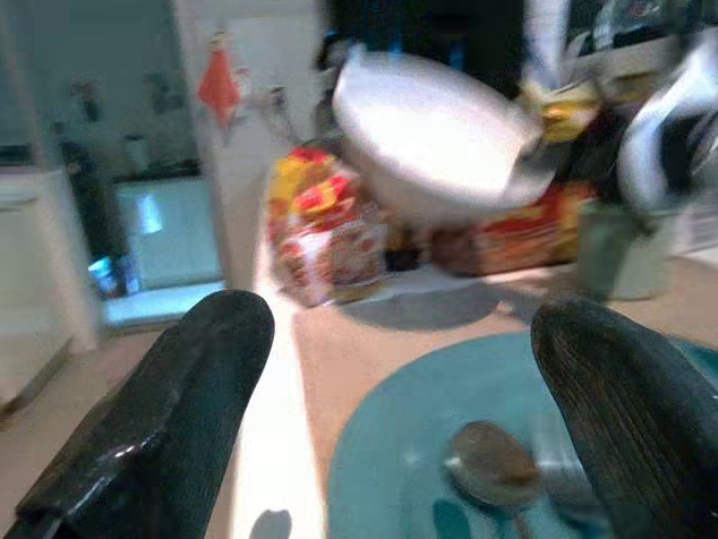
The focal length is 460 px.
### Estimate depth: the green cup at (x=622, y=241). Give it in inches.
15.1 inches

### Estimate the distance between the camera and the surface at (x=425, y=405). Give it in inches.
9.8 inches

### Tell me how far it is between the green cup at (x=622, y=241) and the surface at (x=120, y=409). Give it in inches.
16.2 inches

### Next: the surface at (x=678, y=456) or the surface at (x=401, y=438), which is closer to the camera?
the surface at (x=678, y=456)

